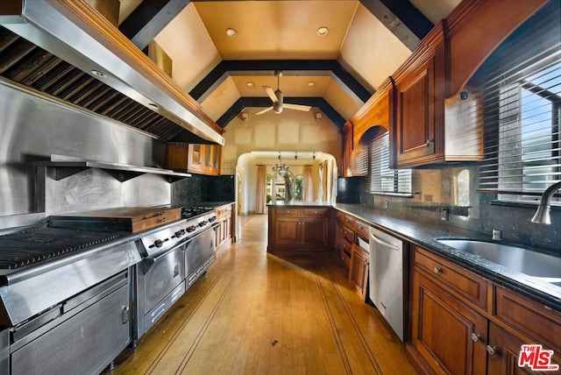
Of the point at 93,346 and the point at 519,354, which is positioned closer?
the point at 519,354

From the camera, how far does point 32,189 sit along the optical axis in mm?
1571

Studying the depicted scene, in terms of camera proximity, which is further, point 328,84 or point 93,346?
point 328,84

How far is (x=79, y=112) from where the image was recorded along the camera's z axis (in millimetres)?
1928

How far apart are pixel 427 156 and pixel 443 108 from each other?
15.5 inches

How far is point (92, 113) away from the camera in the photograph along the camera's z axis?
6.72ft

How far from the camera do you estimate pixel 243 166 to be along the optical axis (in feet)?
29.8

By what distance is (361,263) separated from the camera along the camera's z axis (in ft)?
8.45

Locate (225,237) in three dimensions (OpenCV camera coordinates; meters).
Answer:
(-1.05, 0.96, 4.28)

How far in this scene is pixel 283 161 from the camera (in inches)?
397

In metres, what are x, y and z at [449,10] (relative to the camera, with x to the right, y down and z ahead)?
(1.36, -1.43, 1.80)

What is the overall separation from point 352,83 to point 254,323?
3.41 m

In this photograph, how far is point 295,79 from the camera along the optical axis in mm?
4059

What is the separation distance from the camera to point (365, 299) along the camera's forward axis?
2.39 metres

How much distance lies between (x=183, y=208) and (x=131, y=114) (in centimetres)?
135

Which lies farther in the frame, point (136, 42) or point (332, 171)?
point (332, 171)

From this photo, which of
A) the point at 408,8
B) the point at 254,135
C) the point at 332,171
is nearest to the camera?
the point at 408,8

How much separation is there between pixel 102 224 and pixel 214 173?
8.76 ft

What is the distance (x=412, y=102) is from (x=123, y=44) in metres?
2.67

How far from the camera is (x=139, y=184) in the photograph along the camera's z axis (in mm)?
2738

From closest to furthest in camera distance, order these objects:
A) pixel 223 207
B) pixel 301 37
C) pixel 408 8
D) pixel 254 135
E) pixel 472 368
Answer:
pixel 472 368 → pixel 408 8 → pixel 301 37 → pixel 223 207 → pixel 254 135

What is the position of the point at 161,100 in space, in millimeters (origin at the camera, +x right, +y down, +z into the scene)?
(-856, -629, 1612)

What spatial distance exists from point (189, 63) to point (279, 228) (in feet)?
9.66
